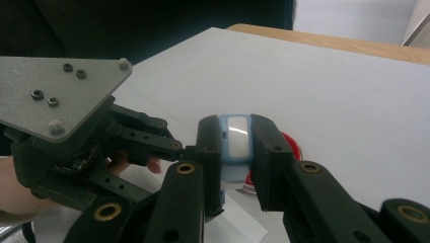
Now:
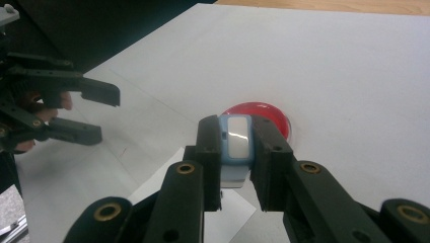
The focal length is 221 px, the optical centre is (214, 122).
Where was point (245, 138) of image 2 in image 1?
moved
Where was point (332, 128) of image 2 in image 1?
[340, 160]
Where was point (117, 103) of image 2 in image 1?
moved
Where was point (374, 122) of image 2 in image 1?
[380, 158]
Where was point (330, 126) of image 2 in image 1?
[338, 158]
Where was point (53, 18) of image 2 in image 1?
[68, 25]
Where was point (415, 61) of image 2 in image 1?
[416, 105]
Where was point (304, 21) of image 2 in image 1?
[314, 56]
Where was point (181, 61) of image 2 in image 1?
[195, 80]
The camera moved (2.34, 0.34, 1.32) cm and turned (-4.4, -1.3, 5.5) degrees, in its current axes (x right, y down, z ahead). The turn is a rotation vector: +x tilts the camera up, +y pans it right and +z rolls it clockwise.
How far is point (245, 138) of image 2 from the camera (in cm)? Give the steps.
Same point in image 1: it moved, so can't triangulate
Depth by eye ≈ 9.2 cm
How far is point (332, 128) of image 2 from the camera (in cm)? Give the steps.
Same point in image 1: (340, 160)
Lens distortion: small
Corrected for the turn = (340, 160) rotated by (4.4, 1.3, -5.5) degrees = (348, 131)
Shift in x = 348 - 332 = 16 px
Pixels from centre = 348 - 214 = 134 px
Depth = (focal length × move right - pixels from centre × move ahead) / shift = (221 × 2.34 - 134 × 1.32) / 16 = (517.14 - 176.88) / 16 = 340.26 / 16 = 21.3 cm
